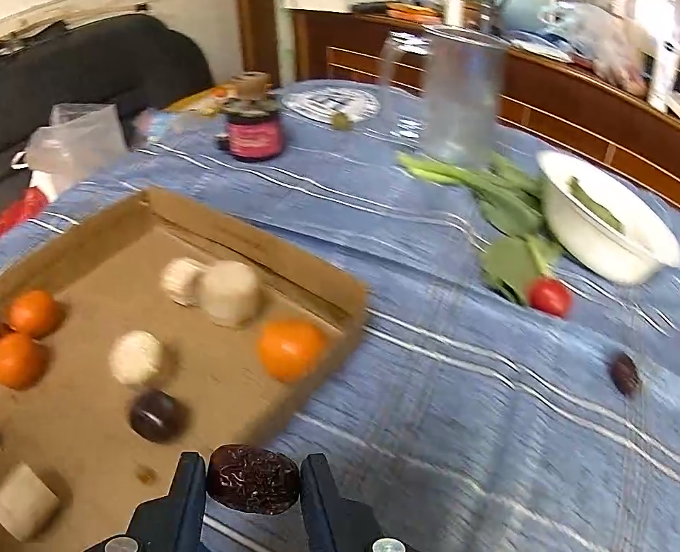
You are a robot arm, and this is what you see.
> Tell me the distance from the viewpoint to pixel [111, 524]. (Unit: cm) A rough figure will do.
Roughly 15 cm
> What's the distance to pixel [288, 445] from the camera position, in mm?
Roughly 197 mm
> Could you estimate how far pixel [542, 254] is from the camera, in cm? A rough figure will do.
Roughly 33 cm
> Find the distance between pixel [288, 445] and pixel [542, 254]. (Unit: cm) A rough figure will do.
Roughly 26 cm
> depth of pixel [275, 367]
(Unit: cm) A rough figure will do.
Roughly 21 cm
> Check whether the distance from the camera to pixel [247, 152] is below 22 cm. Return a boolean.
False
